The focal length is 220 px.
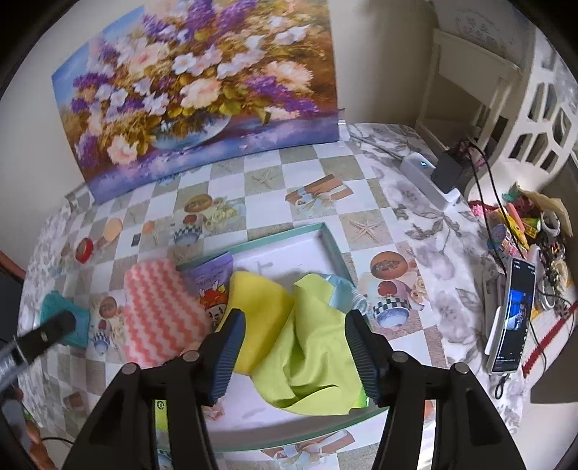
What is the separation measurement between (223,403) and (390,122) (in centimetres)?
64.2

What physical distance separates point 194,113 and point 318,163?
0.814 feet

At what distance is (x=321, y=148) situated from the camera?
1.255ft

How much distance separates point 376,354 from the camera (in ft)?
0.248

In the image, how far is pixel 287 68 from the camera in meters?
0.280

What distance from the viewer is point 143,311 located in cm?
20.2

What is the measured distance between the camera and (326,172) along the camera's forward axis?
1.150 ft

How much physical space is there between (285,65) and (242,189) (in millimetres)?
236

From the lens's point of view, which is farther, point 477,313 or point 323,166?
point 323,166

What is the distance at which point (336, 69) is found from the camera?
332 mm

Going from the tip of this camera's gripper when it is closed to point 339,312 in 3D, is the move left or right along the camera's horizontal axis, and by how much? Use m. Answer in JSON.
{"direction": "right", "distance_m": 0.041}

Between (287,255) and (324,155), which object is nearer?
(287,255)

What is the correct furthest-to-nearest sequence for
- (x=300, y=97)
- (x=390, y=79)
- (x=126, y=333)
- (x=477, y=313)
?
(x=390, y=79), (x=300, y=97), (x=477, y=313), (x=126, y=333)

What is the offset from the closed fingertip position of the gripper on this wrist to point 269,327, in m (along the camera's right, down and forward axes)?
(-0.024, 0.033, 0.074)

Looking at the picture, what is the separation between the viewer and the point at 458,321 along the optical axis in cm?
22.6

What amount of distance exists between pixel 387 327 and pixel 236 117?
40.7 cm

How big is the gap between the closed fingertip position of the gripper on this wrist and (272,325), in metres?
0.085

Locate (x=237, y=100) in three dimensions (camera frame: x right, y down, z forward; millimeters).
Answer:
(-97, -270, 313)

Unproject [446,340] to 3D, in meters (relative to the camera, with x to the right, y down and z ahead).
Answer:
(0.195, 0.109, 0.218)

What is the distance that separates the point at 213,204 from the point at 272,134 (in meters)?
0.172

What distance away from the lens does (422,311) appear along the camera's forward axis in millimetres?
240

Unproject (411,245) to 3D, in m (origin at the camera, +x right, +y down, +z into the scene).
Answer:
(0.168, -0.013, 0.282)

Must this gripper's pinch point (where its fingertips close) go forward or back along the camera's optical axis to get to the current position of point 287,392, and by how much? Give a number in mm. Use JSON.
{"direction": "forward", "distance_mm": 43}

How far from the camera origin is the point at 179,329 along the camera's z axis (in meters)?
0.194

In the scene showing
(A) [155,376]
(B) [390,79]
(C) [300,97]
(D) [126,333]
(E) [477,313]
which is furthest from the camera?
(B) [390,79]

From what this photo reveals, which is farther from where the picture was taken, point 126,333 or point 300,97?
point 300,97

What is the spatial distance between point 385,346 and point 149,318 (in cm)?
22.5
